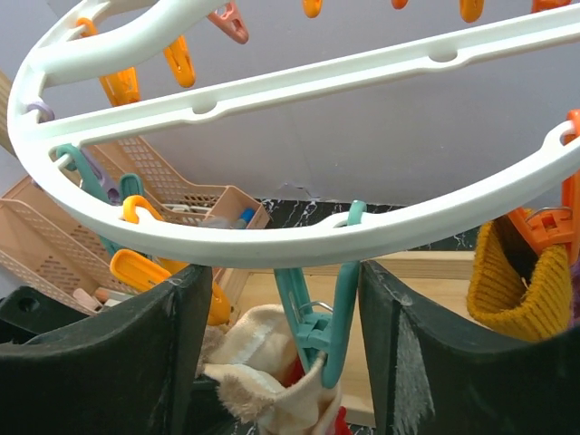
Question: Checking: how far is the spot at pixel (302, 256) from my camera right now? Use millimeters. Return JSON.
Answer: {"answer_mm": 125}

Question: Checking: how far is the spot at pixel (23, 316) from my camera right now? Use millimeters. Return JSON.
Answer: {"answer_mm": 170}

Question: Checking: how far is the spot at pixel (346, 68) from my camera right now? Use millimeters. Return JSON.
Answer: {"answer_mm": 173}

Question: Checking: how far is the spot at pixel (17, 176) from my camera right now? Use millimeters. Return JSON.
Answer: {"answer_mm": 716}

